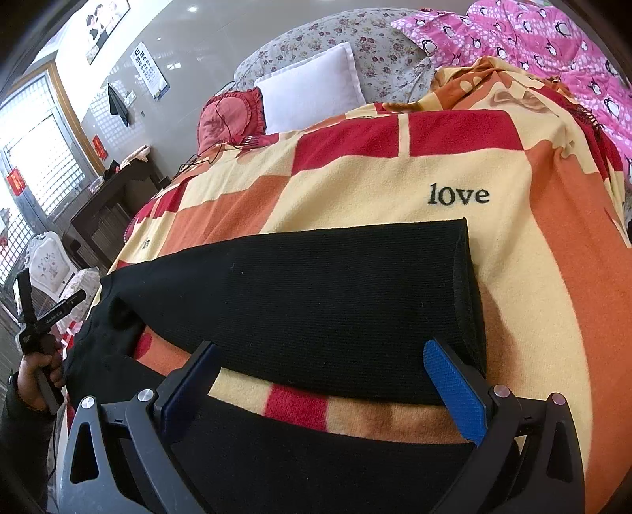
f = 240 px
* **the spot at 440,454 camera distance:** 7.2 cm
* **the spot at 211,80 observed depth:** 99.2 cm
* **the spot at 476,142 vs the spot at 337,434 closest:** the spot at 337,434
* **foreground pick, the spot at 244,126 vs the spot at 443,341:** the spot at 443,341
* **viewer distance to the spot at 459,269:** 11.8 cm
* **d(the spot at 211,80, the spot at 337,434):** 162.3 cm
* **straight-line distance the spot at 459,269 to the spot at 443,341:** 4.4 cm
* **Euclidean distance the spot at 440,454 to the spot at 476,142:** 25.4 cm
